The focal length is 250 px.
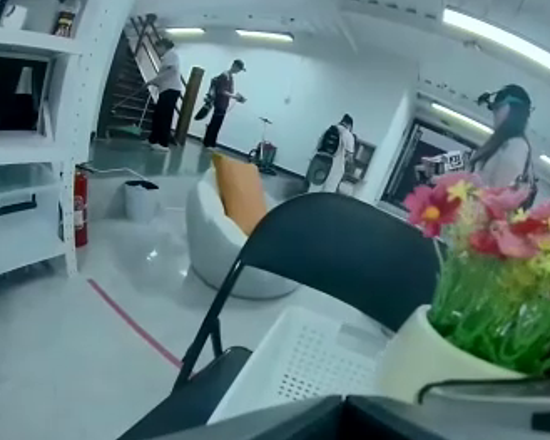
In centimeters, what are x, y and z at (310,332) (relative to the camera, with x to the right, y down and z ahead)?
(4.9, 17.2, 36.1)

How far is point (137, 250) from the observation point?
5.091ft

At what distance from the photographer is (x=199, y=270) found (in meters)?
1.398

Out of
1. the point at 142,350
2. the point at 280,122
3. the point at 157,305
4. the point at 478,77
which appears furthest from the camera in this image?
the point at 280,122

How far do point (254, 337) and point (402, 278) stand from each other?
3.008 ft

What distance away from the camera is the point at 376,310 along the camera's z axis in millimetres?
378

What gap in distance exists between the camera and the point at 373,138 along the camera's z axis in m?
3.829

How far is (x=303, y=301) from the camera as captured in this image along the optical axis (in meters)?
1.472

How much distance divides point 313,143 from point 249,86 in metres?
1.728

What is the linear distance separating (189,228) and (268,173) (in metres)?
2.988

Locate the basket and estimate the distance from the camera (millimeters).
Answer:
(298,355), 370 millimeters

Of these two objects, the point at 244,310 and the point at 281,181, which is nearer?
the point at 244,310

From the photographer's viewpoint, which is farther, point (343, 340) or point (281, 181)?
point (281, 181)

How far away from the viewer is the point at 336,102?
160.09 inches

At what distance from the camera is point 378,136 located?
3790mm

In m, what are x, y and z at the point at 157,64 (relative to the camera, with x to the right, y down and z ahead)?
(-2.142, -2.765, 4.300)

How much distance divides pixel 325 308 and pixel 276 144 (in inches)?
147.59

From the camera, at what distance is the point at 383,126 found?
146.98 inches

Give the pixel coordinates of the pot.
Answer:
[427,362]
